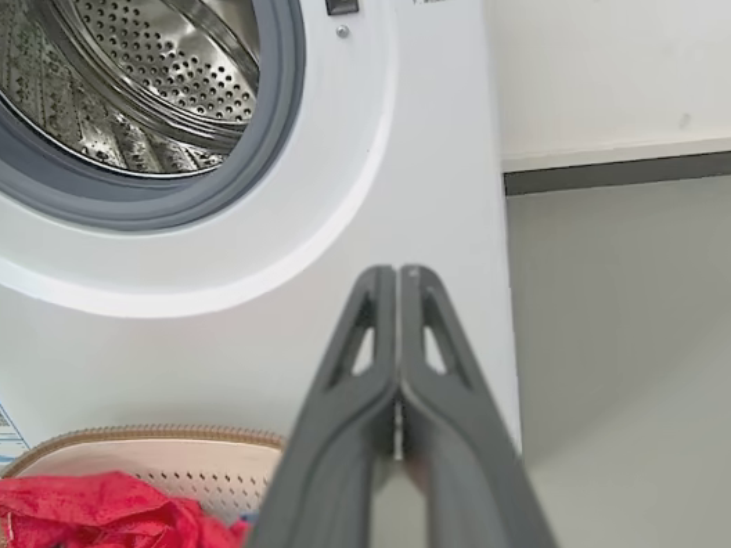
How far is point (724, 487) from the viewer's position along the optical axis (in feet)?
2.090

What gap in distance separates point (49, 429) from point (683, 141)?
963mm

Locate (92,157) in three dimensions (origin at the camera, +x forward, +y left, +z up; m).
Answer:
(0.666, 0.265, 0.113)

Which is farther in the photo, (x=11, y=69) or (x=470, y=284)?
(x=11, y=69)

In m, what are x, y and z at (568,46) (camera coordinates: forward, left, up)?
(1.004, -0.299, 0.340)

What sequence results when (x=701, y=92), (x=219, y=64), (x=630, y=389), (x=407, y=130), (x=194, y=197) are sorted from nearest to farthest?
(x=407, y=130), (x=194, y=197), (x=630, y=389), (x=219, y=64), (x=701, y=92)

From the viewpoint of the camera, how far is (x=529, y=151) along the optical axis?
1.111 m

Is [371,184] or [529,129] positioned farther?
[529,129]

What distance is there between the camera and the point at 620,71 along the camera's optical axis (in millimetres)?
1013

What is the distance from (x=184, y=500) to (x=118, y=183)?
29.5cm

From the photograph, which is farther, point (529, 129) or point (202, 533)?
point (529, 129)

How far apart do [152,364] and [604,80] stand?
0.771 metres

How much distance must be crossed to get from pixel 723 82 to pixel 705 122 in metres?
0.066

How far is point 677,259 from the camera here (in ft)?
3.056

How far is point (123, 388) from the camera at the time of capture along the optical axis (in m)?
0.687

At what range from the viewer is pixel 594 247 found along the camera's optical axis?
38.95 inches

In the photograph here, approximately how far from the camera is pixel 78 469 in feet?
2.113

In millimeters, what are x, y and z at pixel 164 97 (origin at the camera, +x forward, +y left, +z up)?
(842, 249, 217)

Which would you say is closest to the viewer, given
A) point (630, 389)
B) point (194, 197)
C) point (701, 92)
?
point (194, 197)

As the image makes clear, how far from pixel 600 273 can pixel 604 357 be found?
171 mm

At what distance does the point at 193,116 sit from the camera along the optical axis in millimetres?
873

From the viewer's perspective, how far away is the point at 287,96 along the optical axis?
50.5cm

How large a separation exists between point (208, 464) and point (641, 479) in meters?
0.410
